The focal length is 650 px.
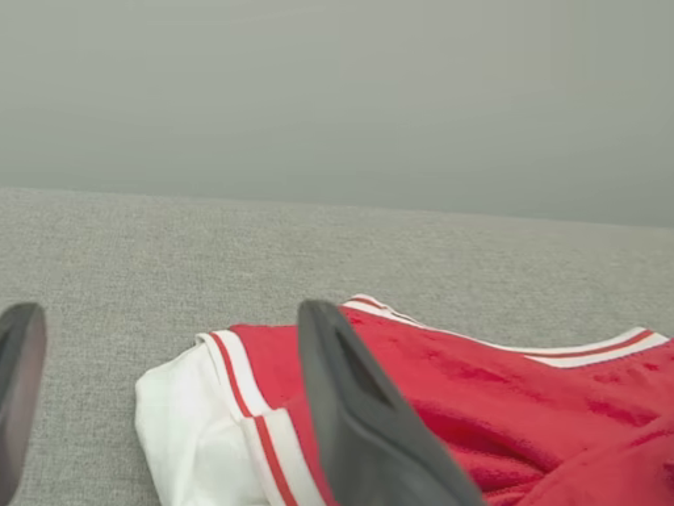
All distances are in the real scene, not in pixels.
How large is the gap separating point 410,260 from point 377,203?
0.34 meters

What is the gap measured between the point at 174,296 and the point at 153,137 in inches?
14.96

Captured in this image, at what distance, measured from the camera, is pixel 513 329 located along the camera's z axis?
371 millimetres

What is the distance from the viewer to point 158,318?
1.028 feet

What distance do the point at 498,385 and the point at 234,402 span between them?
0.385 feet

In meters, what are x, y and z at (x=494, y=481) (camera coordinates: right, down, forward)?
(0.054, 0.081, 0.247)

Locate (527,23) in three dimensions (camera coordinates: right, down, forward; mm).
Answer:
(170, -215, 679)

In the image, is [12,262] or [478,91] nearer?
[12,262]

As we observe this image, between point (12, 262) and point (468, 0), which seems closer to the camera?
point (12, 262)

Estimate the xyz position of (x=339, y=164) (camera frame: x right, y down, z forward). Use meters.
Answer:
(0.000, -0.095, 0.721)

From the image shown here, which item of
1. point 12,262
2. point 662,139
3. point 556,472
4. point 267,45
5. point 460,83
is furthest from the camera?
point 662,139

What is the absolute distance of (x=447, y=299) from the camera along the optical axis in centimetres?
38.4

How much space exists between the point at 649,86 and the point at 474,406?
576 mm

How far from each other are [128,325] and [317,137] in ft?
1.42

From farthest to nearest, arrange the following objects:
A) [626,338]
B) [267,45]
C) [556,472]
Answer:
[267,45]
[626,338]
[556,472]

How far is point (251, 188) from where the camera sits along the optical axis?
0.72 meters

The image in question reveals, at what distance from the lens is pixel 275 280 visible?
36.6 cm

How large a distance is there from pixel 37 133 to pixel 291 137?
0.27 m

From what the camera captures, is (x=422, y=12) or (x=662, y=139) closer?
(x=422, y=12)

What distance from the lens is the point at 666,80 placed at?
73.7 cm

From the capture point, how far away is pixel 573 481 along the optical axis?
0.24m

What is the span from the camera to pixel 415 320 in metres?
0.36

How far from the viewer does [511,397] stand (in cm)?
30.2
